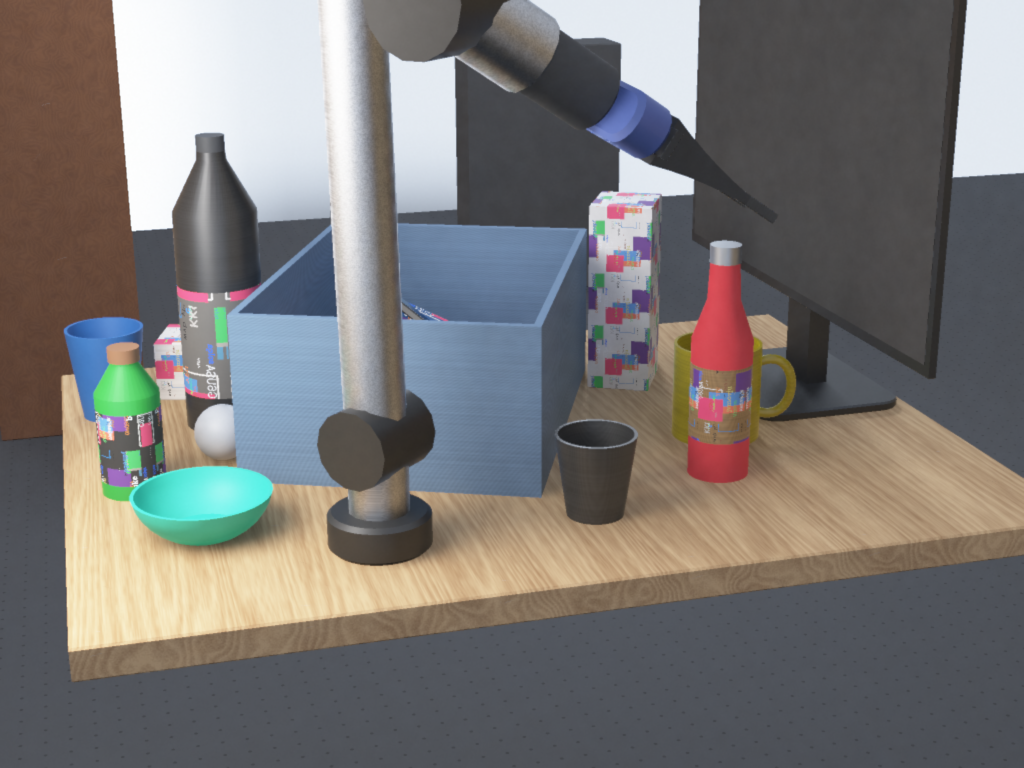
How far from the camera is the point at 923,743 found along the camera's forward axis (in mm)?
2566

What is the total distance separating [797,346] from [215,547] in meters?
0.737

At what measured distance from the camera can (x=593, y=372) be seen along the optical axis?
5.948 ft

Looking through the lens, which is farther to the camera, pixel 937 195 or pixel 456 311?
pixel 456 311

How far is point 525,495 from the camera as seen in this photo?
4.964 feet

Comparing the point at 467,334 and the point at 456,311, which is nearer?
the point at 467,334

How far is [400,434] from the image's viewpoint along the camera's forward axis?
134.9 cm

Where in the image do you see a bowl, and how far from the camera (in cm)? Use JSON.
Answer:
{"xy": [201, 502], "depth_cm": 147.5}

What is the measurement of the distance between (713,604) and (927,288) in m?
1.623

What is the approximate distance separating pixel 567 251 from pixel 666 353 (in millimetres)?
200

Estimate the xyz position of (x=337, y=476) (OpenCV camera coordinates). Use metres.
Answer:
(-0.150, 0.079, 1.362)

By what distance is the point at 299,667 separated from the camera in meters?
2.816

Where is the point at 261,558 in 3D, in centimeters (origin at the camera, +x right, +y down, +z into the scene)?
(-21.9, 15.3, 138.6)

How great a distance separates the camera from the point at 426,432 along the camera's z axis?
1380mm

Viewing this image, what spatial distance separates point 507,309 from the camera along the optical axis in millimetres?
1869

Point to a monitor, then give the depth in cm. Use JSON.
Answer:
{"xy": [835, 176], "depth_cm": 166.0}

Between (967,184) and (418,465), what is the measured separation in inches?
225.99

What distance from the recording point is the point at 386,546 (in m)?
1.361

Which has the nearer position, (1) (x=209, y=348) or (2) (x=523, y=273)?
(1) (x=209, y=348)
